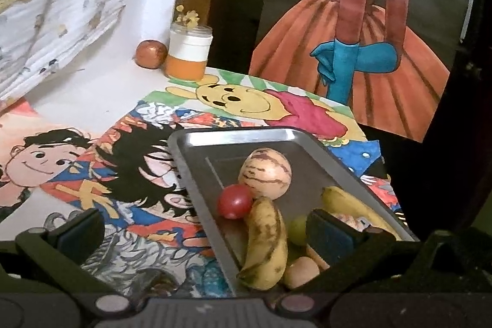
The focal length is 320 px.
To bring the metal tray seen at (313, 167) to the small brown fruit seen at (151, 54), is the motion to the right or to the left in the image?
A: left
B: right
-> A
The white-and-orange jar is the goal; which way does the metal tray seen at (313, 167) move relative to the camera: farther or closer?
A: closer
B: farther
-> B
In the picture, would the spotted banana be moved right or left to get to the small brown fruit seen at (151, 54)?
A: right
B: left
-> B
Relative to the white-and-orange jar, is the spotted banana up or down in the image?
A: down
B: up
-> A
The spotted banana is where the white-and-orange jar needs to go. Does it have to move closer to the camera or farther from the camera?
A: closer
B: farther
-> A
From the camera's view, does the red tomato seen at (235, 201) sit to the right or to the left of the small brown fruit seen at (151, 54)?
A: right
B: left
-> A
